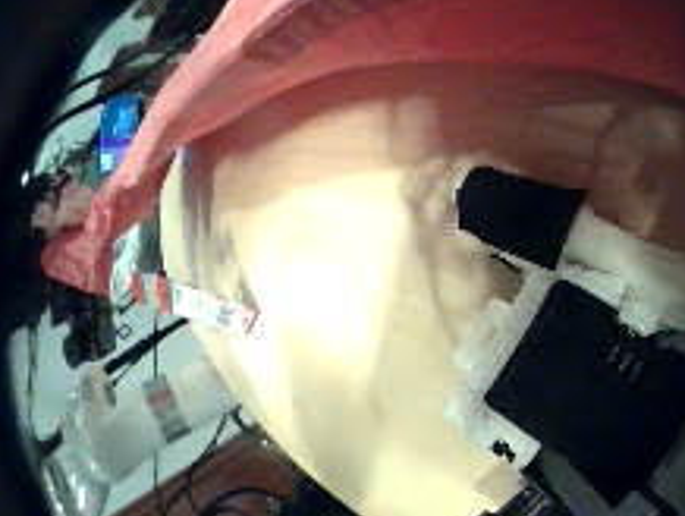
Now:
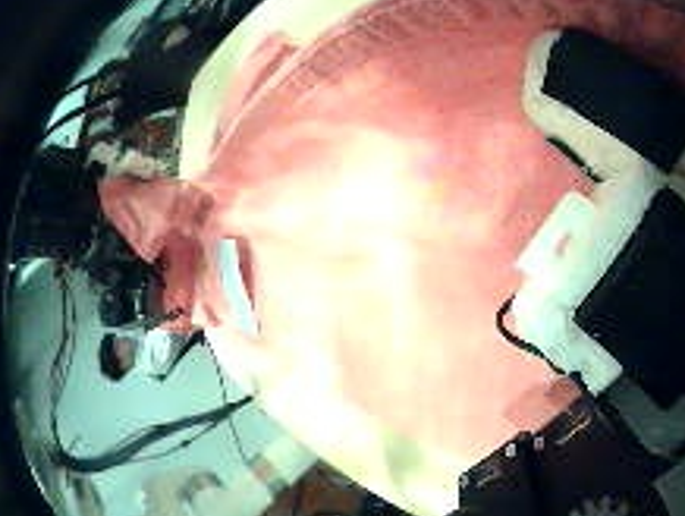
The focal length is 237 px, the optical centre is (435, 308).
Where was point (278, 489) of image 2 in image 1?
[176, 429]
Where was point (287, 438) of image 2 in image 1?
[202, 368]
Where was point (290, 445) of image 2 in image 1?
[203, 376]
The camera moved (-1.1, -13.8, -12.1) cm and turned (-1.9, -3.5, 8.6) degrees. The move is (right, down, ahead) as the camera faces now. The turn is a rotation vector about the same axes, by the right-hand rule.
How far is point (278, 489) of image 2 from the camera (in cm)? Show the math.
Same point in image 1: (176, 429)
Lens distortion: too large to triangulate
Estimated depth ≈ 33.0 cm
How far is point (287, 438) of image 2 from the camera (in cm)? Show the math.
Same point in image 1: (202, 368)
Lens distortion: too large to triangulate
Estimated depth ≈ 40.1 cm
